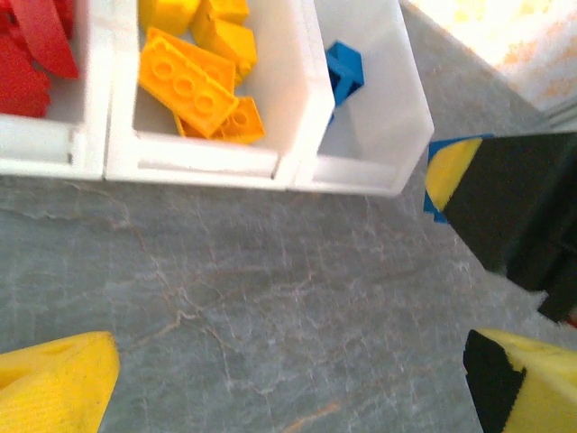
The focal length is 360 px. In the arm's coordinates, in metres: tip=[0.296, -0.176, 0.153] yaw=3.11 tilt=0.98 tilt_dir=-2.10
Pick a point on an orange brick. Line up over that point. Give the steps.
Orange brick: pixel (169, 77)
Going straight down, the gripper lands at: (151, 351)
Offset right in the picture ≈ -0.020 m, ignoring height (the point only appears right of the landing spot because of the viewpoint)
Offset up in the picture ≈ 0.159 m
Picture right, in the arm's axes = (cos(yaw), sin(yaw)) = (cos(3.11), sin(3.11)) = (-1.000, 0.032)
Picture up, in the arm's axes = (-sin(yaw), cos(yaw)) = (-0.032, -1.000)
Move = offset right × picture right + offset up × picture up = -0.020 × (-1.000, 0.032) + 0.159 × (-0.032, -1.000) = (0.015, -0.160) m
New position = tip + move = (0.296, -0.176) + (0.015, -0.160) = (0.311, -0.336) m
Length of the move = √(0.015² + (-0.160)²) = 0.161 m
Lined up before the move (within 0.02 m)? 0.161 ≥ 0.02, so no
